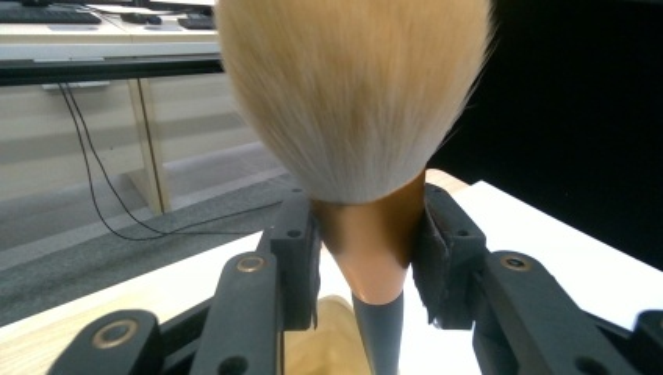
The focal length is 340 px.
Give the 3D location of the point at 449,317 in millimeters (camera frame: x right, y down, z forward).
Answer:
(27, 30, 78)

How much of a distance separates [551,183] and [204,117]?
4.296 ft

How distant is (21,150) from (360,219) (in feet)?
4.405

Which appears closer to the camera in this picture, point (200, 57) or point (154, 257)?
point (200, 57)

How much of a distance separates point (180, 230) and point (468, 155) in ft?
3.900

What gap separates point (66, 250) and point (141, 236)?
0.798 ft

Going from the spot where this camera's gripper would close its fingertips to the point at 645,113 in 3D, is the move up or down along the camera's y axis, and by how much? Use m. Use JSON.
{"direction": "up", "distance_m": 0.198}

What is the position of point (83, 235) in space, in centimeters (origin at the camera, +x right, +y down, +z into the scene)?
(-95.6, 18.4, 129.5)

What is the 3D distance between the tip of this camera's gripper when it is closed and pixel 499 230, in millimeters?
469

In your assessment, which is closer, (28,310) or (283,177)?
(28,310)

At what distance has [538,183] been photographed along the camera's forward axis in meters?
1.133

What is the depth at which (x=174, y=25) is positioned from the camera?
128.4 cm

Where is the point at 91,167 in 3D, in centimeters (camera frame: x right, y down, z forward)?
(-84.4, -6.8, 118.0)

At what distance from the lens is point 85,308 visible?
0.346 meters

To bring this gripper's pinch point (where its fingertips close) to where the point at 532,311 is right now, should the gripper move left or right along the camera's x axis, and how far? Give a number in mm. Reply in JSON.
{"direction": "right", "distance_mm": 23}

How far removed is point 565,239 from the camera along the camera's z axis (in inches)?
20.02

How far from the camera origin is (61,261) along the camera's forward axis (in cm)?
118.3

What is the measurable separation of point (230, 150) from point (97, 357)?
1.685 metres

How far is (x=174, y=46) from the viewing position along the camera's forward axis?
1.121m

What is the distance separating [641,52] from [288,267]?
45.90 inches

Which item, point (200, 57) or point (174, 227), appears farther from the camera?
point (174, 227)

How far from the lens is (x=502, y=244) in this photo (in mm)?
482

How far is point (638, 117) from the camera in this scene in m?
0.877

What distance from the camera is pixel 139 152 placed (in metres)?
1.276

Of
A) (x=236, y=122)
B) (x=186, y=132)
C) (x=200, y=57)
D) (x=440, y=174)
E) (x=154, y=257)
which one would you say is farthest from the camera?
(x=236, y=122)

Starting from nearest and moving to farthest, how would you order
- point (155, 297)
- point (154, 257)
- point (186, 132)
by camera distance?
1. point (155, 297)
2. point (154, 257)
3. point (186, 132)

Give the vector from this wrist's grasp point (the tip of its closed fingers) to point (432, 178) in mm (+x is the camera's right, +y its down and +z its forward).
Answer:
(186, -24, 547)
